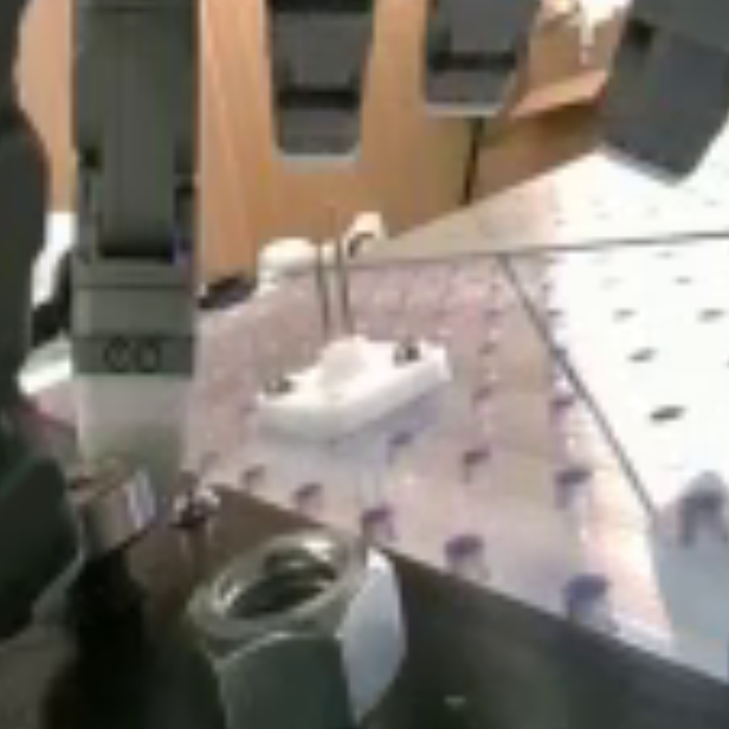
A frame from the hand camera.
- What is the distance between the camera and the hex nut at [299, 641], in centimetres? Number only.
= 7.3
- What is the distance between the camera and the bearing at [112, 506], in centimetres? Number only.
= 13.2
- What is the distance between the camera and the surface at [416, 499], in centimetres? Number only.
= 16.4
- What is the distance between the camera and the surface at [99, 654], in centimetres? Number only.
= 12.5
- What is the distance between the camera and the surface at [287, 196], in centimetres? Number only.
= 297.6
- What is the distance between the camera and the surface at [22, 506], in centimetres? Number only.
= 9.4
